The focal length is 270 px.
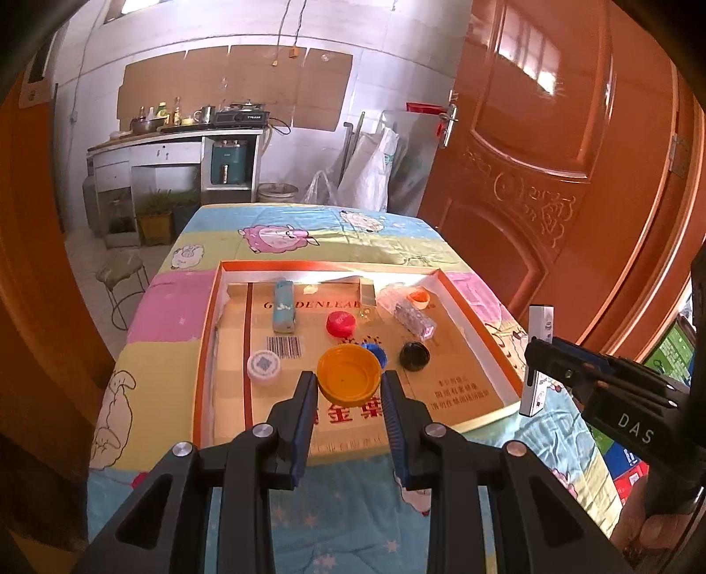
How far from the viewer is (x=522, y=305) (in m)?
0.625

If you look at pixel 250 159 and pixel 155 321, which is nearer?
pixel 155 321

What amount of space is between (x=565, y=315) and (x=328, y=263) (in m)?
0.562

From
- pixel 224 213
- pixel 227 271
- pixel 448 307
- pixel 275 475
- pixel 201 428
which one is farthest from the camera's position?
pixel 224 213

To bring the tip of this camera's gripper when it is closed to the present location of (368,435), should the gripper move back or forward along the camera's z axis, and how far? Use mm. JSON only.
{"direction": "forward", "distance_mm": 72}

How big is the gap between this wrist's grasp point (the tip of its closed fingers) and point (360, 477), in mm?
101

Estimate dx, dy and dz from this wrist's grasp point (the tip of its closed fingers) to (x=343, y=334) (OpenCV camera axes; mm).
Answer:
(-7, -10, 140)

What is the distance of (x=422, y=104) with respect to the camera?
1.285 m

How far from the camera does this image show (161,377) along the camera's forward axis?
0.194 m

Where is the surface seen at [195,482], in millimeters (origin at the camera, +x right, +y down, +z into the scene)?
(-44, 50, 56)

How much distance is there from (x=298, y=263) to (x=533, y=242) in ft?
1.985

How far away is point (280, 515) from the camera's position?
141 mm

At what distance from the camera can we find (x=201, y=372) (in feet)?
0.609

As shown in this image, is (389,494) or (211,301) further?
(211,301)

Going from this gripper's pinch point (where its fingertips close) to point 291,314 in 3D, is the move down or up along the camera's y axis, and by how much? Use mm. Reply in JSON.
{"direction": "up", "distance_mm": 29}

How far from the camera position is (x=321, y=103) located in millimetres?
1542

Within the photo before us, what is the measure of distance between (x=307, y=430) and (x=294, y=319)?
190 millimetres

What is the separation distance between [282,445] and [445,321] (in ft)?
0.975

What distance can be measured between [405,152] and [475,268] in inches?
42.47

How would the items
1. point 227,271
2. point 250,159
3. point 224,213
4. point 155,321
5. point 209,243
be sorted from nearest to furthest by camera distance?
point 155,321, point 227,271, point 209,243, point 224,213, point 250,159

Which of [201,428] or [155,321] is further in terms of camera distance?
[155,321]

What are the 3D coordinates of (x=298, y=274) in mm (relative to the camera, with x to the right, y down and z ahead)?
(-64, -42, 329)

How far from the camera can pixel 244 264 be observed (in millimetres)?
300

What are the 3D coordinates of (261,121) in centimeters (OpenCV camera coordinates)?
(-48.6, -101.8, 115.9)

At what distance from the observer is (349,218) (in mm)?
545

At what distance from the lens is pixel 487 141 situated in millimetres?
662

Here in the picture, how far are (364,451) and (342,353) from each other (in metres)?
0.094
